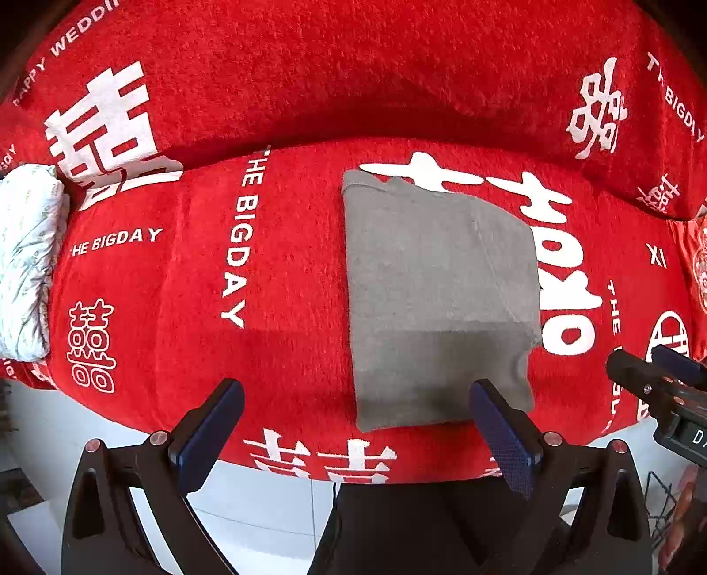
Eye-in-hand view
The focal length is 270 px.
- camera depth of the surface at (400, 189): 32 cm
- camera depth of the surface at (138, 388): 31 cm
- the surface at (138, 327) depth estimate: 32 cm
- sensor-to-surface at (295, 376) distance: 30 cm
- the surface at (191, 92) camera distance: 25 cm
